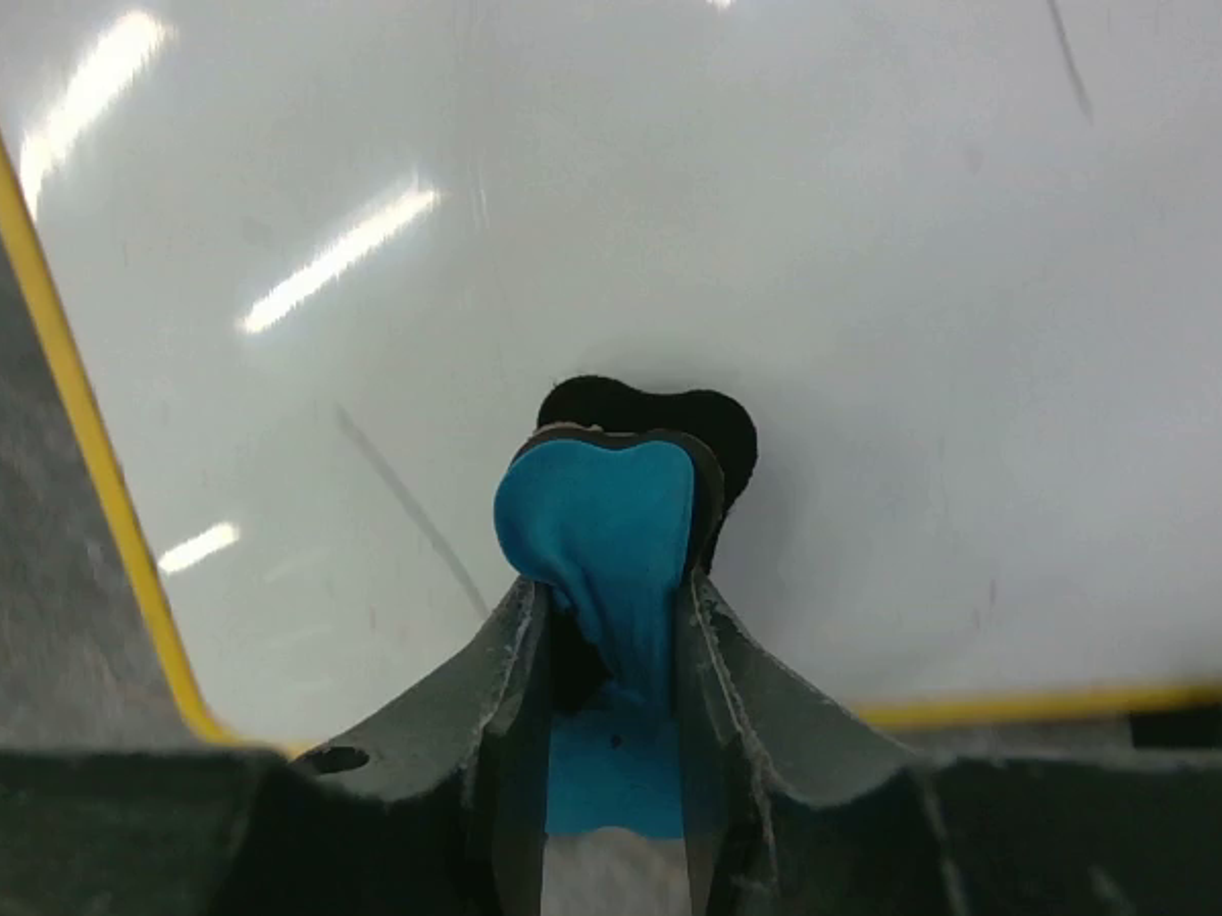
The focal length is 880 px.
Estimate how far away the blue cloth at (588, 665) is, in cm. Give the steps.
Actual size ≈ 6.3 cm
Edges: (582, 830), (596, 447)
Apparent size = √((596 - 582)² + (830 - 447)²) = 383 px
Distance = focal length × actual size / apparent size = 880 × 6.3 / 383 = 14.5 cm
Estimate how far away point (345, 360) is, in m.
0.194
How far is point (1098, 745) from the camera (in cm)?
21.0
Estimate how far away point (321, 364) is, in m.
0.195
